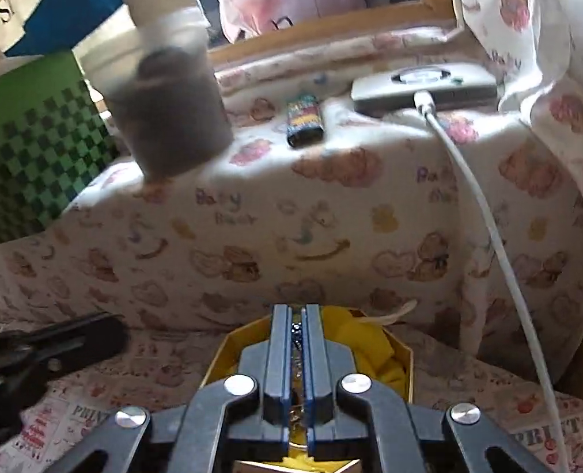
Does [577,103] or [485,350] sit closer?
[577,103]

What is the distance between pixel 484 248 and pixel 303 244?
10.9cm

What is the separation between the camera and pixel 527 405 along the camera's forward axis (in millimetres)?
176

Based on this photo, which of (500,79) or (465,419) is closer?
(465,419)

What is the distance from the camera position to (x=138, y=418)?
6.6cm

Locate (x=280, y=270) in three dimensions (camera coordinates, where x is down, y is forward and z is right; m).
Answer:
(0.023, 0.244, -0.007)

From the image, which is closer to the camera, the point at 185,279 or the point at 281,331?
the point at 281,331

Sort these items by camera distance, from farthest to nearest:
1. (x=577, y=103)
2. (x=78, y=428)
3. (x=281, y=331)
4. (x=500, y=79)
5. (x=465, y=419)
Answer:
1. (x=78, y=428)
2. (x=500, y=79)
3. (x=577, y=103)
4. (x=281, y=331)
5. (x=465, y=419)

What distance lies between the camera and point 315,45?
0.872 feet

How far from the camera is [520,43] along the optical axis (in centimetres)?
16.6

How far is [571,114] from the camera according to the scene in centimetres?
14.3

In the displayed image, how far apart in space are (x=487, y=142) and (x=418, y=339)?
0.492 ft

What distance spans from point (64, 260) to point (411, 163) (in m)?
0.31

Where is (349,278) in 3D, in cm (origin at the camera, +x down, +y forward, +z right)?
(2.9, 23.4, 3.9)

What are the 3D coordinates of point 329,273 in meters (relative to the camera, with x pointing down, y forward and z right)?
(0.024, 0.234, 0.026)

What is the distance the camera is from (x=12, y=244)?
288 mm

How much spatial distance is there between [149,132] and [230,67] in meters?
0.12

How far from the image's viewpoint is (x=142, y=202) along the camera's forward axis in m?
0.23

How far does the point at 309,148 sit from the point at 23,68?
0.25 meters

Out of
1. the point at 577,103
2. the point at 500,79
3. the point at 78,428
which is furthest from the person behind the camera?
the point at 78,428

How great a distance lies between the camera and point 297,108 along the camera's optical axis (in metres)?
0.24

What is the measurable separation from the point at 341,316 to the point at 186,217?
119 millimetres

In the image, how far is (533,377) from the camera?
247 mm
